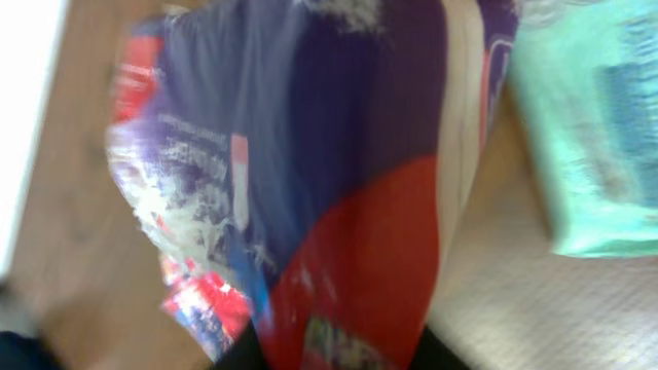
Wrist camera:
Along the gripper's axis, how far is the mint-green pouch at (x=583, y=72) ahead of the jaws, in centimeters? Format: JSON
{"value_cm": 6.7}
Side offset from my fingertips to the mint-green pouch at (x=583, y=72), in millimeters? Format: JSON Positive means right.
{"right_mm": 102}
